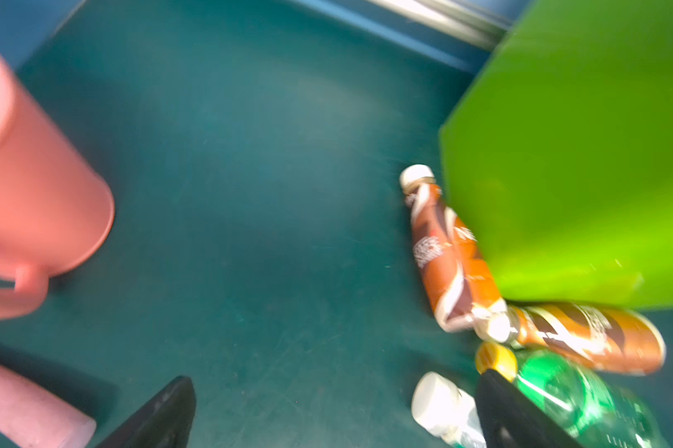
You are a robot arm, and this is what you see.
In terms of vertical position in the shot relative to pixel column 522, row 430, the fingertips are further up.
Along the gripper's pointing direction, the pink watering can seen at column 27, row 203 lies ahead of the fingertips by 8.5 centimetres.
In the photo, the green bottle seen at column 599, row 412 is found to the right of the gripper.
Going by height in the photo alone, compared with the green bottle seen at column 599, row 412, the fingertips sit higher.
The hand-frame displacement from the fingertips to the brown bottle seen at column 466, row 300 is 11.2 centimetres right, 6.6 centimetres down and 11.8 centimetres forward.
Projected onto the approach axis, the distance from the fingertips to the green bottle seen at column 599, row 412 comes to 7.4 centimetres.
